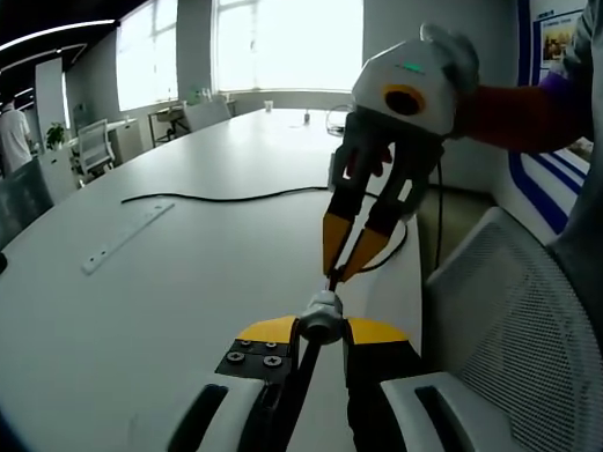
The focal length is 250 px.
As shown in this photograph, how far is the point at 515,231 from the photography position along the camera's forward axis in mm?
200

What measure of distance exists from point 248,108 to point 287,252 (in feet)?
8.88

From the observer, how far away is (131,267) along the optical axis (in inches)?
14.78

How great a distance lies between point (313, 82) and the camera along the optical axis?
2263 mm

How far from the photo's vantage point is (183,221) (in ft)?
1.66

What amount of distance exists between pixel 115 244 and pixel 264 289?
371 millimetres

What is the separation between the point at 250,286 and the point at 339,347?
0.523ft

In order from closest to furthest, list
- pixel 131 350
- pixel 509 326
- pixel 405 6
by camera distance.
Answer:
pixel 509 326 → pixel 131 350 → pixel 405 6

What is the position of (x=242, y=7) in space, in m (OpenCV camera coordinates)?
(-0.788, -2.602, 2.016)

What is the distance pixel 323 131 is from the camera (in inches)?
46.58

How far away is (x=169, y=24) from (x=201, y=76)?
1372 millimetres

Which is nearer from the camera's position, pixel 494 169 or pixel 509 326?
pixel 509 326

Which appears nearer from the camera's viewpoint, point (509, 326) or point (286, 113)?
point (509, 326)

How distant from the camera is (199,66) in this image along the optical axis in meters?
2.62

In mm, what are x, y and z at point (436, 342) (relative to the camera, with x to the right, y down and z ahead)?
(173, 158, 260)

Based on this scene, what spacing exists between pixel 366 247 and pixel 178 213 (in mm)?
496

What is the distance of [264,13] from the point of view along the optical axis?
1986 millimetres

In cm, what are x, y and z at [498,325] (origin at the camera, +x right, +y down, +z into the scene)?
(20.8, 11.4, 18.6)

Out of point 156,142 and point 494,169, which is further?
point 156,142

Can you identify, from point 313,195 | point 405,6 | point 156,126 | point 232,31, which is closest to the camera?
point 313,195

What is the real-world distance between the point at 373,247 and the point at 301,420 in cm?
19.4

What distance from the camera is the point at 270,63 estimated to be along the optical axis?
7.558 feet

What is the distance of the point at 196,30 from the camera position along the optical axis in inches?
92.33
